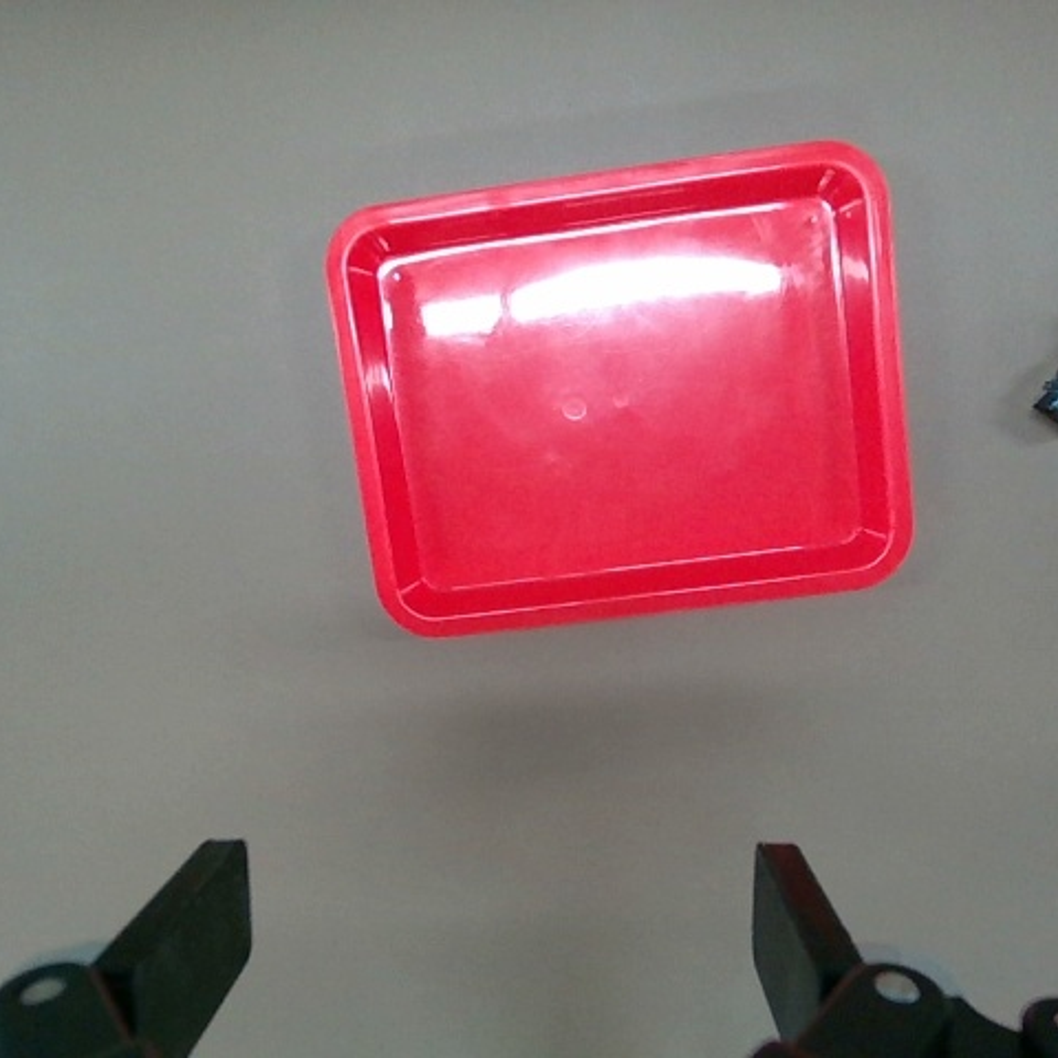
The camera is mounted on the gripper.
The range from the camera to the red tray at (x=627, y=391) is 21.0 in.
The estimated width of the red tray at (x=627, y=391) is 12.9 in.
